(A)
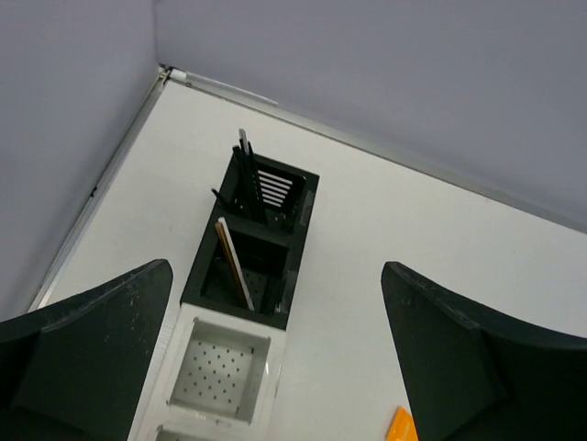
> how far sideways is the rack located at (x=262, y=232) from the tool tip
Left: 2.5 centimetres.
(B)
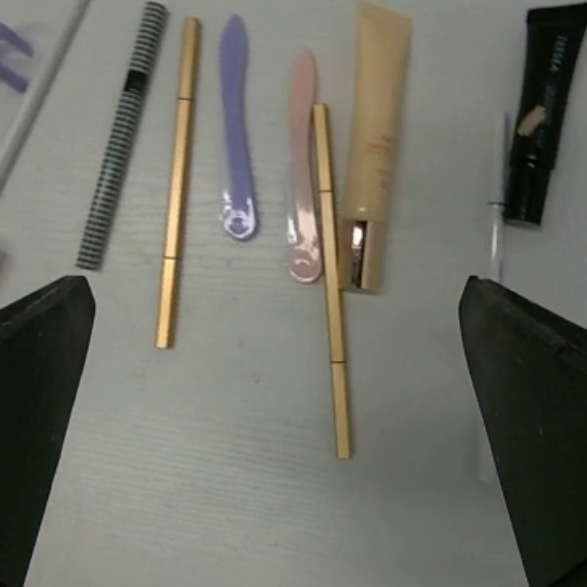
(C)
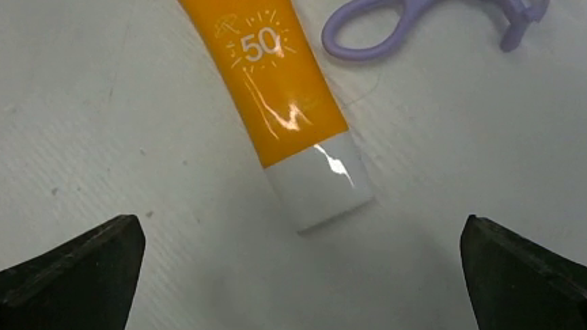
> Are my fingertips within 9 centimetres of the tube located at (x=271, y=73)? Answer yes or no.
Yes.
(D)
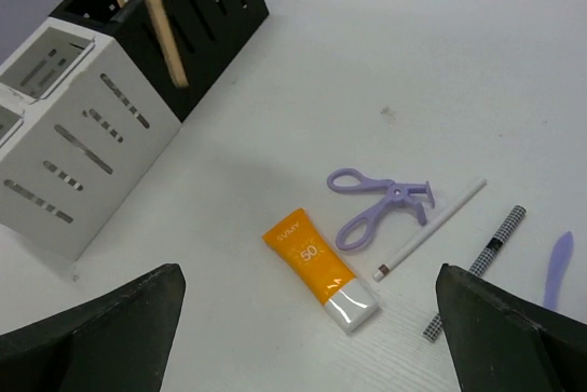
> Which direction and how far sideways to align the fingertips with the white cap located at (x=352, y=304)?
Right: 3.4 centimetres.
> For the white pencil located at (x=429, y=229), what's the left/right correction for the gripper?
Right: 9.9 centimetres.
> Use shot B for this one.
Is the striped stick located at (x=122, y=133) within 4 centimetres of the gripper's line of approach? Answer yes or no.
No.
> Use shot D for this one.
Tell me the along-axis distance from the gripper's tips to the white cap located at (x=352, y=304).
7.9 centimetres.
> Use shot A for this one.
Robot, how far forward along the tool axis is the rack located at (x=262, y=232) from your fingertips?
15.5 centimetres.
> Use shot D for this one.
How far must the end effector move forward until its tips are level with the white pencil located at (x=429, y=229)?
13.8 centimetres.
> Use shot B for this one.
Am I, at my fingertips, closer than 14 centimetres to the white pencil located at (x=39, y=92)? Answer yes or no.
No.
